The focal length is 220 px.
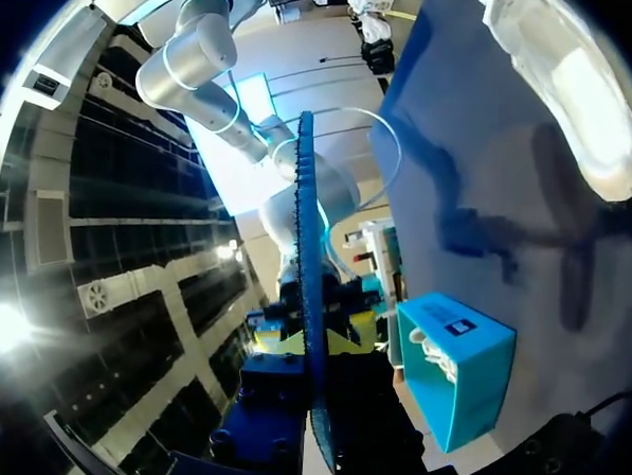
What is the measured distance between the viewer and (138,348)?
8.262 ft

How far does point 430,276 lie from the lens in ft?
2.107

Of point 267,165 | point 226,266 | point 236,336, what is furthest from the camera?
point 226,266

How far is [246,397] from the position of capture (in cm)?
6.7

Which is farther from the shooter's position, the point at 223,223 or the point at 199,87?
the point at 223,223

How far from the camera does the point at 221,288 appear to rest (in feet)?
17.200

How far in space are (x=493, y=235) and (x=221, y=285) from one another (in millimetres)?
5795

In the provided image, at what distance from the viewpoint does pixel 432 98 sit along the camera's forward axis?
368 millimetres

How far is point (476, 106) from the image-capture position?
0.825ft

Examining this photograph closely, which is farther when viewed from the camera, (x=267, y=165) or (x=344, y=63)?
(x=344, y=63)

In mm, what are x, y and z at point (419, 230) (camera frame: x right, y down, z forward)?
(331, -24, 663)

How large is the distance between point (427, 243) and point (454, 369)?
426 mm

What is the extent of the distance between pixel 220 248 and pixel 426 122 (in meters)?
5.905

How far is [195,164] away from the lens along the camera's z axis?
524.8cm

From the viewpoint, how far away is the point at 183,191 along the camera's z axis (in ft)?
15.301

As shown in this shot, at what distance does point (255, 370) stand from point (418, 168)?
0.627 m

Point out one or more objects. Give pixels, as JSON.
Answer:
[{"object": "insole", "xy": [305, 217]}]

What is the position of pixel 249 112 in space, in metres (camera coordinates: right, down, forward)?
(-0.469, -0.879, 1.355)
